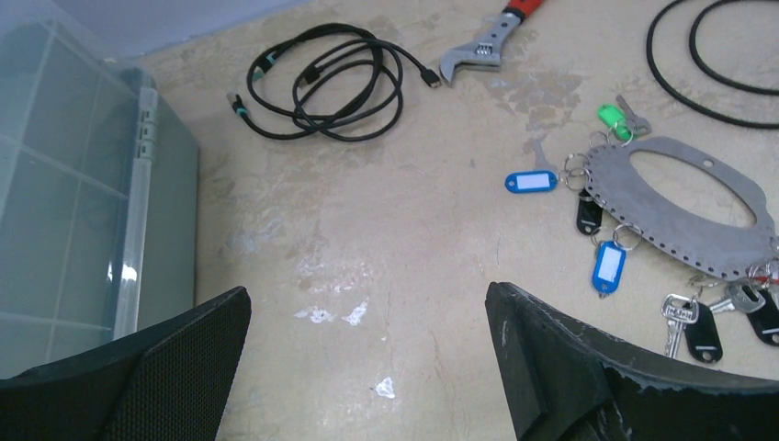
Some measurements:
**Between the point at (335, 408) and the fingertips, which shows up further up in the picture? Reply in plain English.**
In the picture, the fingertips appear further up.

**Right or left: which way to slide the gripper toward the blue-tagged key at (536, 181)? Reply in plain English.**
Right for the blue-tagged key at (536, 181).

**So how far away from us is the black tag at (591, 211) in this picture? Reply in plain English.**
About 36.6 centimetres from the camera.

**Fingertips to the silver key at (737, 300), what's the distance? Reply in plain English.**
Distance is 33.4 centimetres.

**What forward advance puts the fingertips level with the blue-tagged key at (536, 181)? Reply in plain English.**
20.7 centimetres.

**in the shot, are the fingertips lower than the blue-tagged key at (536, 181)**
Yes.

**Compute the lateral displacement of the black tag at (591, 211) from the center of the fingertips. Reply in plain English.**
Something like 19.1 centimetres right.

